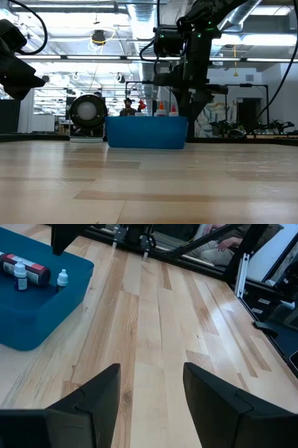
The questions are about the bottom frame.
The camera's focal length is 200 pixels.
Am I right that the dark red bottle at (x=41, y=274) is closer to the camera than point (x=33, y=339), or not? No
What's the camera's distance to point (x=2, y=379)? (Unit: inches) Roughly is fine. 8 in
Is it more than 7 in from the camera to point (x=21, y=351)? Yes
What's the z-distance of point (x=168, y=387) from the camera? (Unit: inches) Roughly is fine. 11 in
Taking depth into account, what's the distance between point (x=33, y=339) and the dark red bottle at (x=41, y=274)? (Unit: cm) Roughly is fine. 14 cm
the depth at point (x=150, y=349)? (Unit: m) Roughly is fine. 0.32 m
